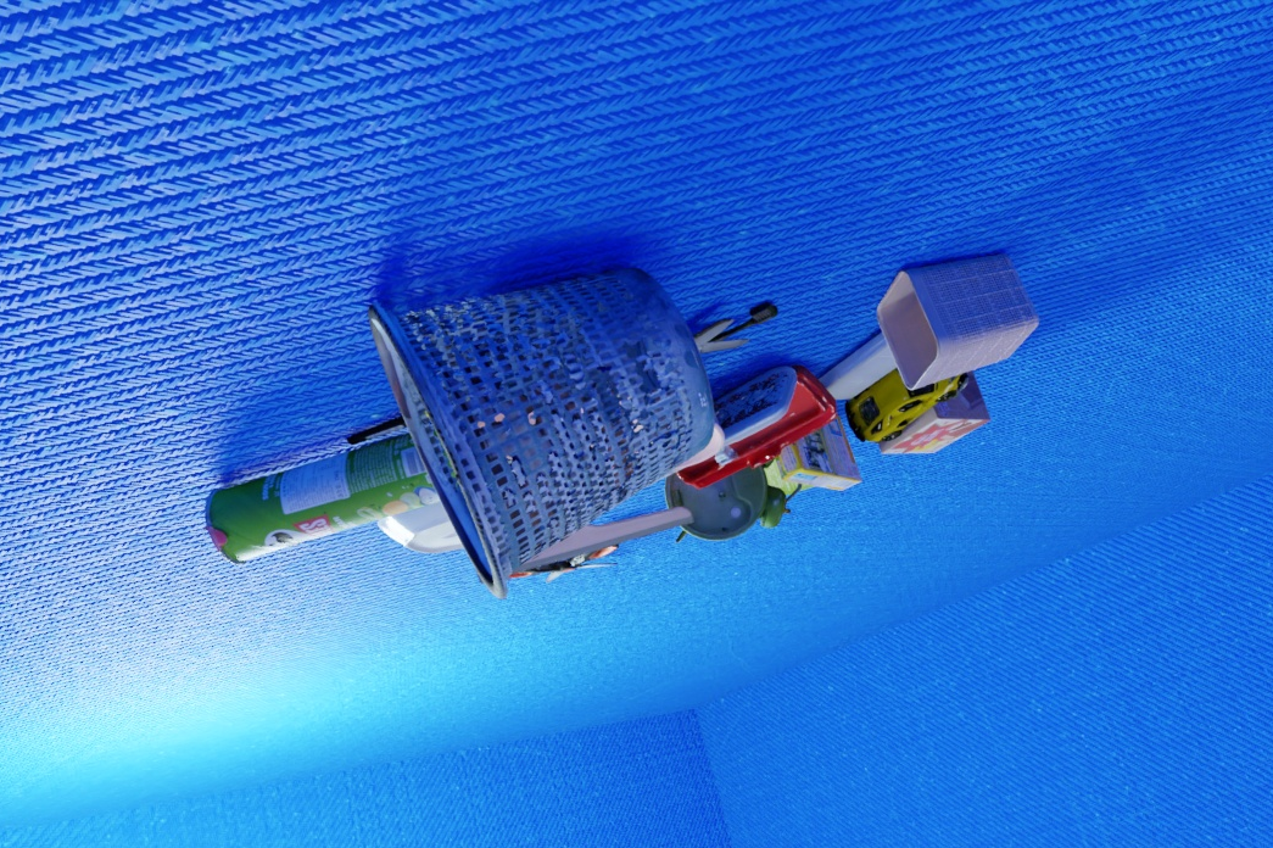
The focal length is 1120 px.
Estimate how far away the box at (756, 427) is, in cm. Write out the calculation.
Opposite edges: (676, 474), (819, 380)
True span across the view ≈ 17.6 cm
Span in pixels = √((819 − 676)² + (474 − 380)²) = 171 px
Depth = focal length × true span ÷ span in pixels = 1120 × 17.6 ÷ 171 = 115.3 cm
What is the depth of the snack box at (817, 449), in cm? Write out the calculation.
Opposite edges: (779, 479), (847, 439)
True span across the view ≈ 8.9 cm
Span in pixels = √((847 − 779)² + (479 − 439)²) = 79 px
Depth = focal length × true span ÷ span in pixels = 1120 × 8.9 ÷ 79 = 126.2 cm
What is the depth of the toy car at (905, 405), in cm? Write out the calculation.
Opposite edges: (868, 440), (964, 374)
True span across the view ≈ 12.5 cm
Span in pixels = √((964 − 868)² + (440 − 374)²) = 116 px
Depth = focal length × true span ÷ span in pixels = 1120 × 12.5 ÷ 116 = 120.7 cm
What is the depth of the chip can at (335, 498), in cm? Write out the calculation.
Opposite edges: (207, 532), (424, 466)
True span across the view ≈ 20.2 cm
Span in pixels = √((424 − 207)² + (532 − 466)²) = 227 px
Depth = focal length × true span ÷ span in pixels = 1120 × 20.2 ÷ 227 = 99.7 cm
